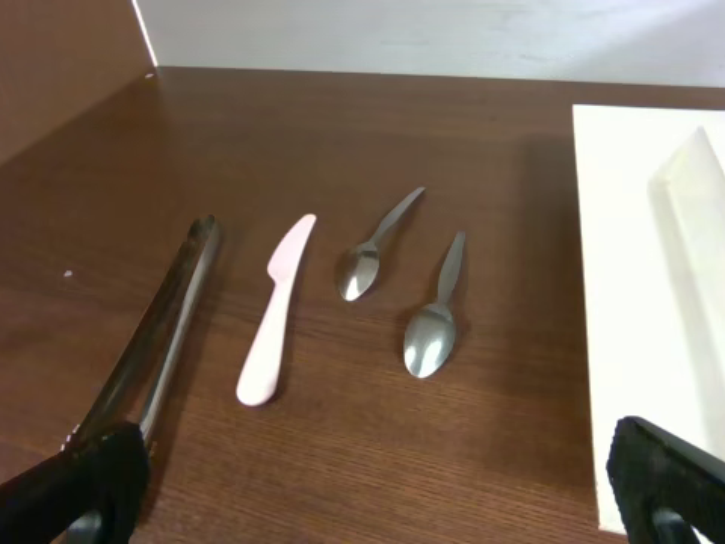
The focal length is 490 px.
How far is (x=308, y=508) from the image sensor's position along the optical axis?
22.4 cm

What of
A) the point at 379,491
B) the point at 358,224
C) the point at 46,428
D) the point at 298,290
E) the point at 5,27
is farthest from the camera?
the point at 5,27

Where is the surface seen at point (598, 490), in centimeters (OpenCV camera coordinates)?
(8.3, 7.7, 16.7)

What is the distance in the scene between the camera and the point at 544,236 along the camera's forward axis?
0.347m

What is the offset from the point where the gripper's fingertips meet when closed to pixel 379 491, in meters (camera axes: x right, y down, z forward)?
(0.005, 0.068, 0.130)

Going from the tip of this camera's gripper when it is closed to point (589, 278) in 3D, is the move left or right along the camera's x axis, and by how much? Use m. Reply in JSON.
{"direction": "right", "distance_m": 0.110}

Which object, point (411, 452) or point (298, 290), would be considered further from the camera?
point (298, 290)

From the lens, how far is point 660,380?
0.251 m

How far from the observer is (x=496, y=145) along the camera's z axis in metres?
0.447

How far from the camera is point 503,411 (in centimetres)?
24.8

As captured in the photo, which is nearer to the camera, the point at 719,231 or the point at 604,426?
the point at 604,426

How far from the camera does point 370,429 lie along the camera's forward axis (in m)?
0.249

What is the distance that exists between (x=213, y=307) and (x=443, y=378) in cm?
15.8

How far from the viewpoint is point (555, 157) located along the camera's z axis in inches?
16.69

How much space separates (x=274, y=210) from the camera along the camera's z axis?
404mm

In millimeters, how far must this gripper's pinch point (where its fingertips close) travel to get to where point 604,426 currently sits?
128

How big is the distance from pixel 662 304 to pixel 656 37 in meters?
0.344

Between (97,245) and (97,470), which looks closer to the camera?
(97,470)

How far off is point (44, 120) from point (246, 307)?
15.96 inches

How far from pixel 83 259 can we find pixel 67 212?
81 millimetres

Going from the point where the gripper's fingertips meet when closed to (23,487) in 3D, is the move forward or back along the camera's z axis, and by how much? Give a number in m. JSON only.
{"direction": "back", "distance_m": 0.027}

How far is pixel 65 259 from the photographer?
384mm

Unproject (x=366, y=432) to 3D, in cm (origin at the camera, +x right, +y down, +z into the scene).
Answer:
(0.2, 8.1, 24.8)

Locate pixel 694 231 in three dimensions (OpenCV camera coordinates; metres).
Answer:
(0.220, -0.027, 0.315)

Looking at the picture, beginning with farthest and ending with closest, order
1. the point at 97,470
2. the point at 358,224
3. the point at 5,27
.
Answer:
the point at 5,27 > the point at 358,224 > the point at 97,470

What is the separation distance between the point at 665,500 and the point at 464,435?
0.171 m

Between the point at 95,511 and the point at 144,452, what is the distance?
1.6cm
